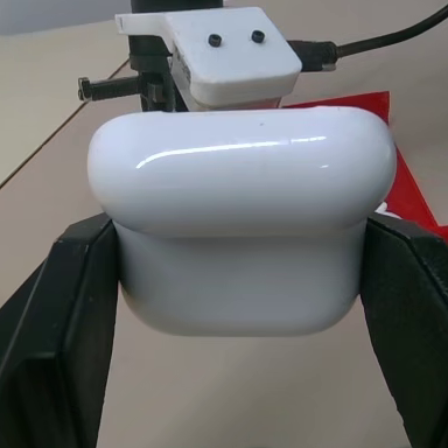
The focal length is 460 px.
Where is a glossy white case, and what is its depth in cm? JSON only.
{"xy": [239, 209], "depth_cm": 7.7}
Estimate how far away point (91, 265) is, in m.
0.077
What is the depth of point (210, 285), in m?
0.090
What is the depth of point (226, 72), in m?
0.160
